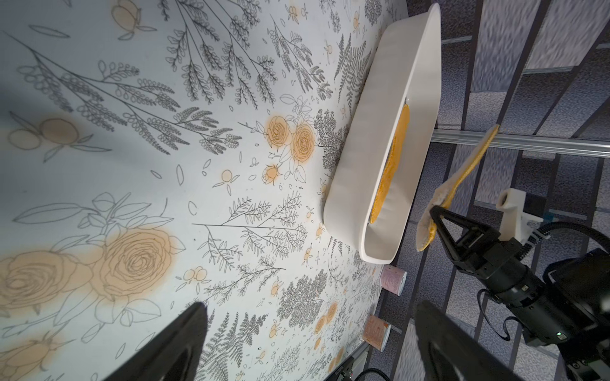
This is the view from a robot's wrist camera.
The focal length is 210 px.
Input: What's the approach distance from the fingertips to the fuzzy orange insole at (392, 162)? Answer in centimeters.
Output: 32.7
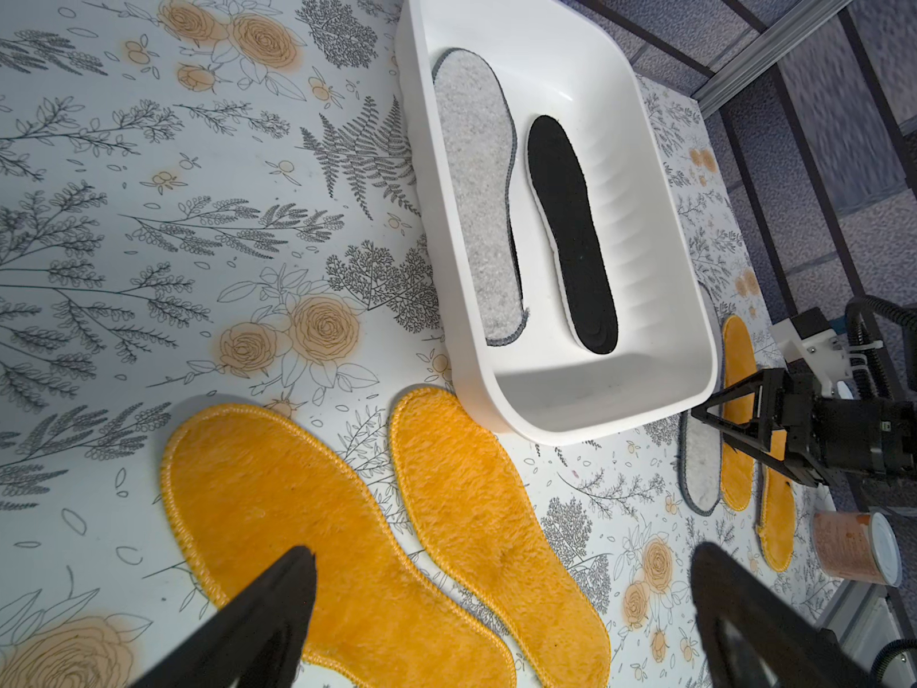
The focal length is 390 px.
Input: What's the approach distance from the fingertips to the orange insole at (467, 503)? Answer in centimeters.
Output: 11.7
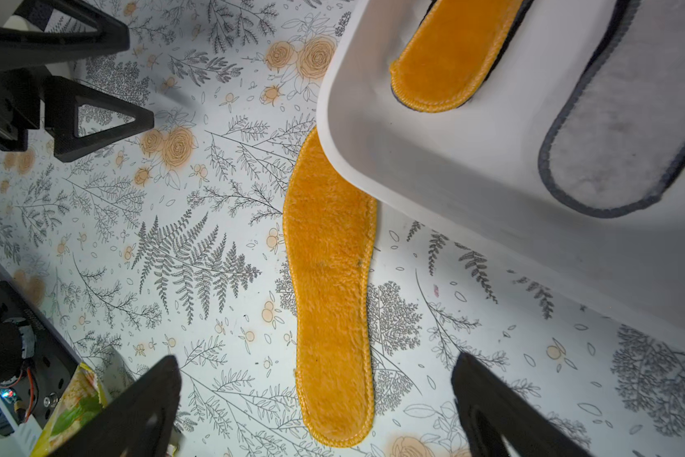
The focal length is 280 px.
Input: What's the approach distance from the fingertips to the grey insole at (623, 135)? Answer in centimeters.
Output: 10.4
